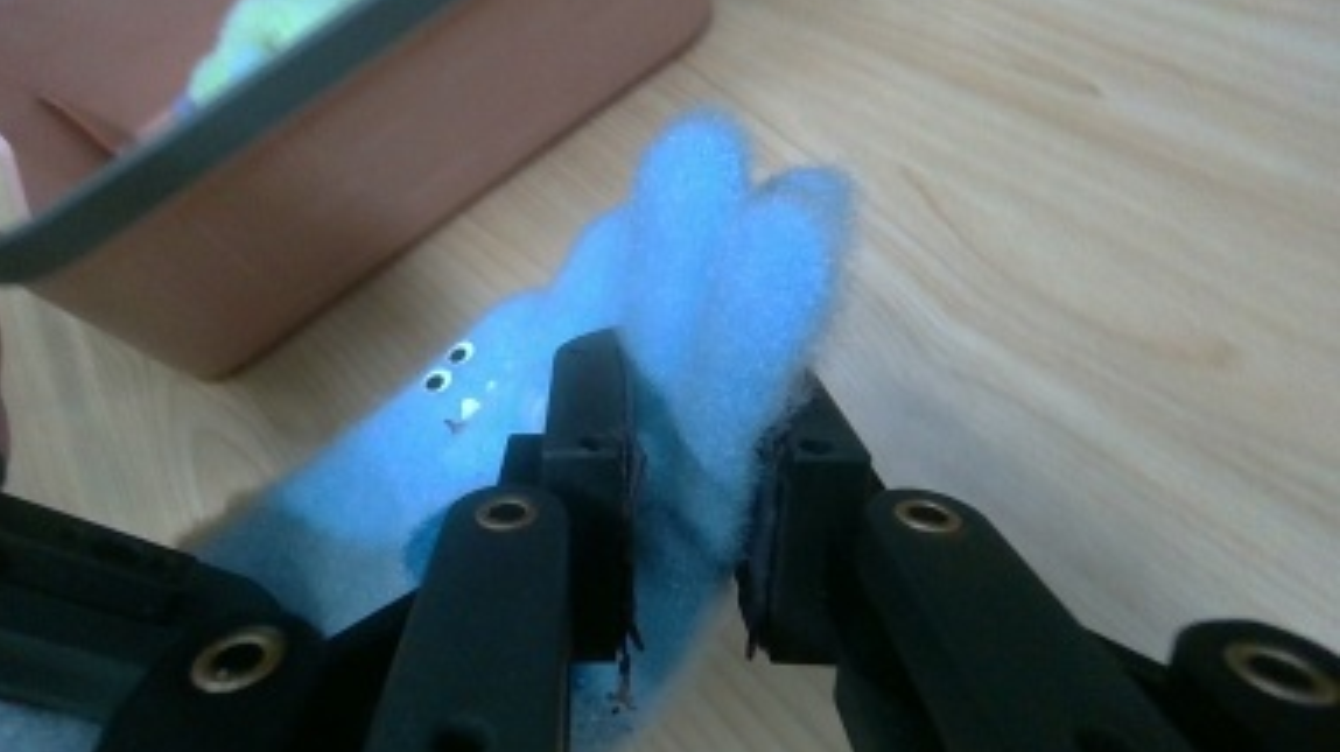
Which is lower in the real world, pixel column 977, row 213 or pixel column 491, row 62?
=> pixel column 977, row 213
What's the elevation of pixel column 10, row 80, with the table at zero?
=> 5.4 cm
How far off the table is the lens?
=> 19.2 cm
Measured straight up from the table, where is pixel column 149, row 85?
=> 1.8 cm
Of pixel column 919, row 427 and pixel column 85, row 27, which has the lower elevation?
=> pixel column 919, row 427
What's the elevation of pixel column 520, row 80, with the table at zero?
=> 3.6 cm
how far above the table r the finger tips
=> 9.3 cm
